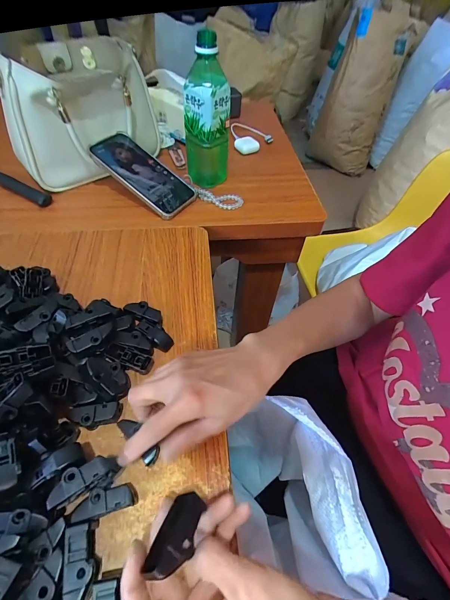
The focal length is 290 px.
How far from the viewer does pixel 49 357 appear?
0.892 feet

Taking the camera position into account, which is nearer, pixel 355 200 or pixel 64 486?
pixel 64 486

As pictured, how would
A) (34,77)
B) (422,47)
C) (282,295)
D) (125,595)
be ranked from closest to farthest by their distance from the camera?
1. (125,595)
2. (34,77)
3. (282,295)
4. (422,47)

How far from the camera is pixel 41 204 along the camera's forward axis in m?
0.459

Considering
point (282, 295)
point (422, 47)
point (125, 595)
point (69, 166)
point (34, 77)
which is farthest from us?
point (422, 47)

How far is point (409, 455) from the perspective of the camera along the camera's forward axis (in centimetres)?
24.8

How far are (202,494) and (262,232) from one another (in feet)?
1.214

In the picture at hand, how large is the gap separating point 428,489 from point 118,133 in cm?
59.8

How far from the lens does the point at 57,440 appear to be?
9.99 inches

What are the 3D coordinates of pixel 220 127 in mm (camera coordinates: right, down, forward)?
(-7, -265, 449)

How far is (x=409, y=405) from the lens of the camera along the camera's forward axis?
0.831 ft

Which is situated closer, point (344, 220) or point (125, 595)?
point (125, 595)

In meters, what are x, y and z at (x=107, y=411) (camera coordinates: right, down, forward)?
(-0.108, 0.102, 0.269)

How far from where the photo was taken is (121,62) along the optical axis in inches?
18.36

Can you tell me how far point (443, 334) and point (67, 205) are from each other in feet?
1.709

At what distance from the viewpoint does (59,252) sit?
41.5 cm

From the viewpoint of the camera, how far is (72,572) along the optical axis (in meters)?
0.201

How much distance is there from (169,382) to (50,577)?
0.148m

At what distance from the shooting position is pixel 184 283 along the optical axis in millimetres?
385

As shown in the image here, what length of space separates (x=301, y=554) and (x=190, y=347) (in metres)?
0.249

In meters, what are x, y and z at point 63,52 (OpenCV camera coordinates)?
(-0.257, -0.395, 0.467)

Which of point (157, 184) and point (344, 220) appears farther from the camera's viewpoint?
point (344, 220)

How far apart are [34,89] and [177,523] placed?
516mm
